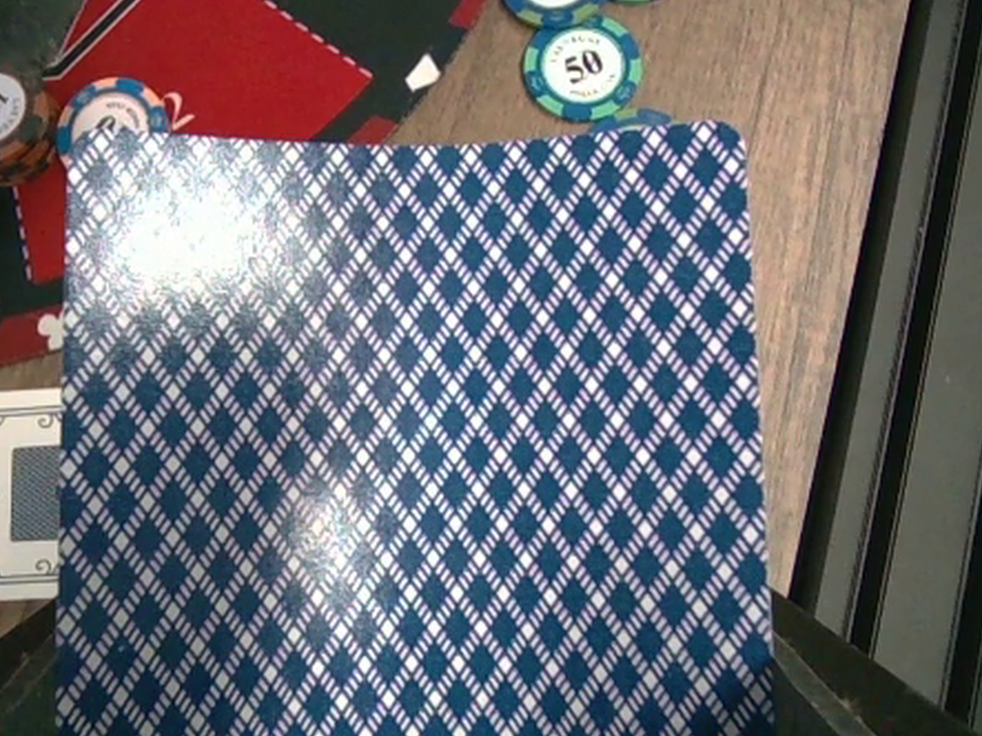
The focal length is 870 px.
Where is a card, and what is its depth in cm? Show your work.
Location: (14, 508)
Opposite edges: (8, 598), (15, 392)
Size in pixels = √((15 - 8)² + (598 - 392)²) = 206 px
Physical size ≈ 6.3 cm
Depth = focal length × physical size / size in pixels = 870 × 6.3 / 206 = 26.6 cm
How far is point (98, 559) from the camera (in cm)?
7.0
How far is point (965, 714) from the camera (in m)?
0.251
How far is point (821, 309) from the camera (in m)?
0.277
